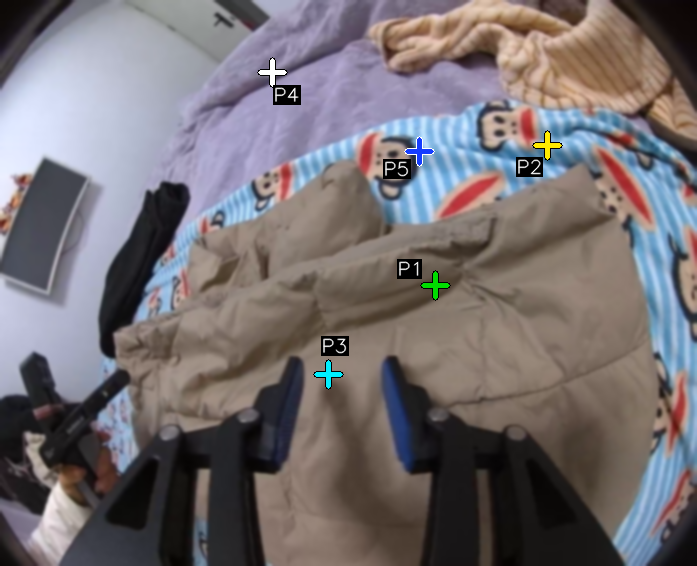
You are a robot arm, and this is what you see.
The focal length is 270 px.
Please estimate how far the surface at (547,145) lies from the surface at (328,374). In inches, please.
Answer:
About 10.3 inches.
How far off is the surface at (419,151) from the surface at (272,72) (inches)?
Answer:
About 22.3 inches.
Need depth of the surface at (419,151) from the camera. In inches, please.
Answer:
About 8.9 inches.
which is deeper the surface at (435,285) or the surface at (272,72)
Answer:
The surface at (272,72).
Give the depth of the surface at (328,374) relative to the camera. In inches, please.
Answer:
About 7.1 inches.
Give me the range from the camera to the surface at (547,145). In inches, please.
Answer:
About 5.8 inches.
